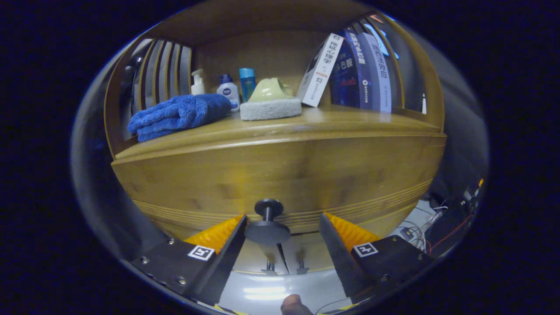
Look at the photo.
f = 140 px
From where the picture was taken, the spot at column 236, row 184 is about 12.3 cm away.
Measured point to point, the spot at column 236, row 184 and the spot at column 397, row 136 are 16.7 cm apart.
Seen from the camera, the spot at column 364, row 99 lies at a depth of 24.4 cm.
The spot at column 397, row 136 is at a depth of 10.9 cm.
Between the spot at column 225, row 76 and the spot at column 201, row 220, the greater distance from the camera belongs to the spot at column 225, row 76.
